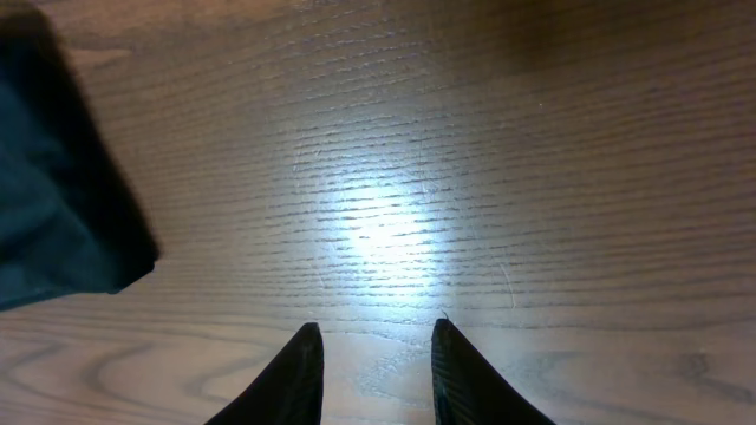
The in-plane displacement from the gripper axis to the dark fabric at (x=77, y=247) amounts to 15.9 centimetres to the left and 3.1 centimetres down.
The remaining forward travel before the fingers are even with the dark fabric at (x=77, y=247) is 10.3 centimetres.
